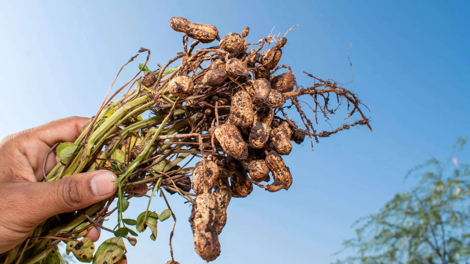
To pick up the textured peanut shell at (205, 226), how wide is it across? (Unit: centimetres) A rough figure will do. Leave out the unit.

2

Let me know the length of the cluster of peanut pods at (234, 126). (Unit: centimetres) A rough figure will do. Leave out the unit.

17

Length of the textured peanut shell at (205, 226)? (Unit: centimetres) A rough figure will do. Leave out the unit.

4

